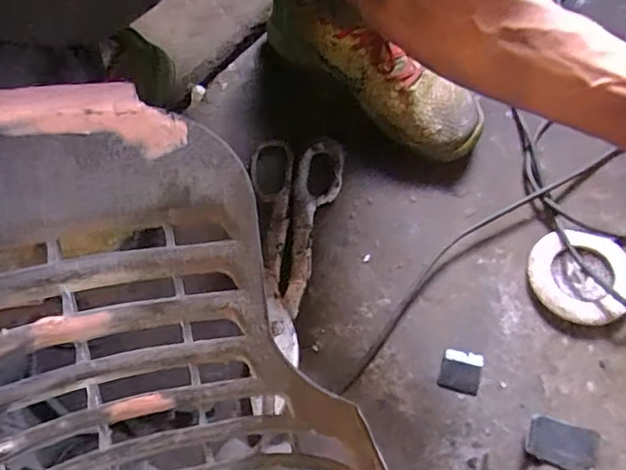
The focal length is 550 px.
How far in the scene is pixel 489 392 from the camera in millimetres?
466

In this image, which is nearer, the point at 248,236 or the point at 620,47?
the point at 248,236

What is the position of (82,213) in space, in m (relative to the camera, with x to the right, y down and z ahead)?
(-0.111, -0.010, 0.265)

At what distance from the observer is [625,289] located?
0.480 m

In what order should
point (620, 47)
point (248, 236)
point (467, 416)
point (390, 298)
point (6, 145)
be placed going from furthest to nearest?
point (390, 298), point (467, 416), point (620, 47), point (248, 236), point (6, 145)

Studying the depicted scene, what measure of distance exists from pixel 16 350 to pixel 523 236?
430 millimetres

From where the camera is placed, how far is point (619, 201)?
534 millimetres

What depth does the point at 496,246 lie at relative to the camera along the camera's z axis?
519 millimetres

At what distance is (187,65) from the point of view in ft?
2.090

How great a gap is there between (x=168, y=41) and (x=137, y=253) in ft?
1.454

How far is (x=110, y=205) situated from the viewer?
0.266 meters

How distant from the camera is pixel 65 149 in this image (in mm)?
250

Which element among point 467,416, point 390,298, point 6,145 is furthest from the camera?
point 390,298

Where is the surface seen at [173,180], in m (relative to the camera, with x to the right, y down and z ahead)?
(-0.068, -0.026, 0.266)

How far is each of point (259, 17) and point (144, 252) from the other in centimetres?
47.6

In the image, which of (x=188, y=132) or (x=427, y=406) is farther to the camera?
(x=427, y=406)

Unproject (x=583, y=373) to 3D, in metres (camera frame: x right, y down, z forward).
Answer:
(0.232, 0.119, 0.464)

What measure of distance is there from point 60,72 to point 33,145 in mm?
232

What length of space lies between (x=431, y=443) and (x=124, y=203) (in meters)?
0.328

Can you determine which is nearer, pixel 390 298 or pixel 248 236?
pixel 248 236

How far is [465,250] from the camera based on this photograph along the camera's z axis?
0.525m

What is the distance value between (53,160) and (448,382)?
0.366m

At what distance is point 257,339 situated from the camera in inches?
12.05
